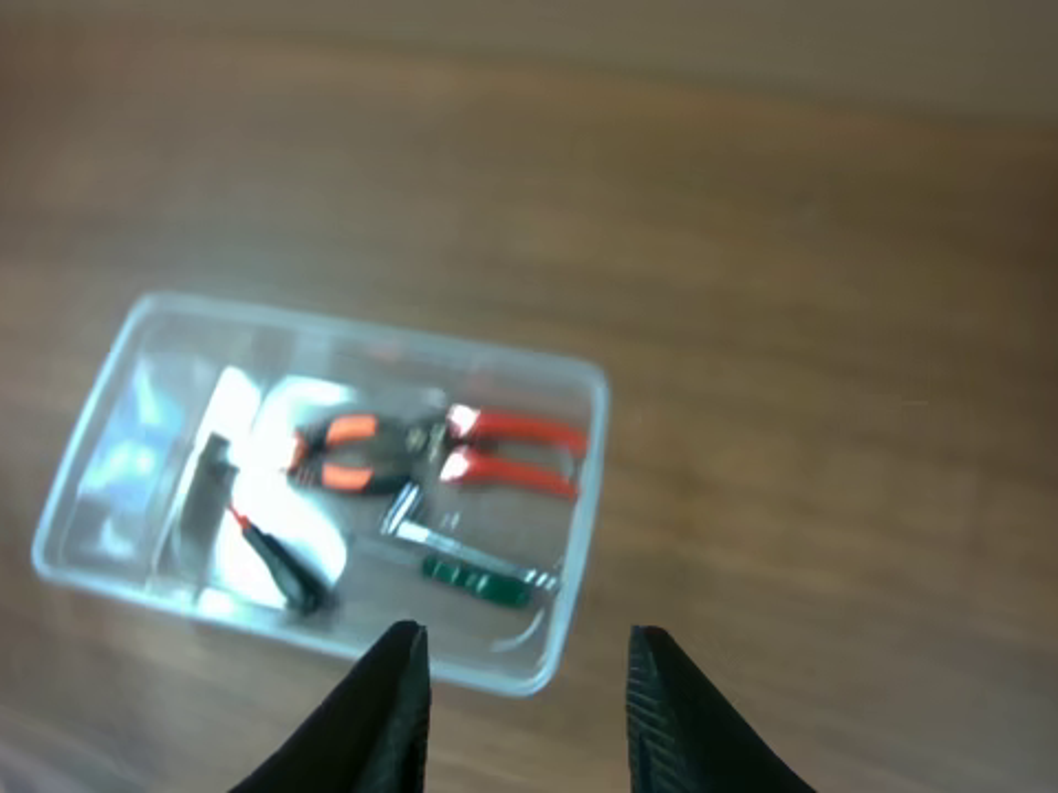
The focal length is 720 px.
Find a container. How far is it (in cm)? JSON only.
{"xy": [221, 371], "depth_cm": 53.3}
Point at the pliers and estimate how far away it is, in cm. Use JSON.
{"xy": [408, 448], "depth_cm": 49.7}
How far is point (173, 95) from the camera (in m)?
0.662
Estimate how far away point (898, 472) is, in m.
0.470
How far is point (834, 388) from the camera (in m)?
0.495
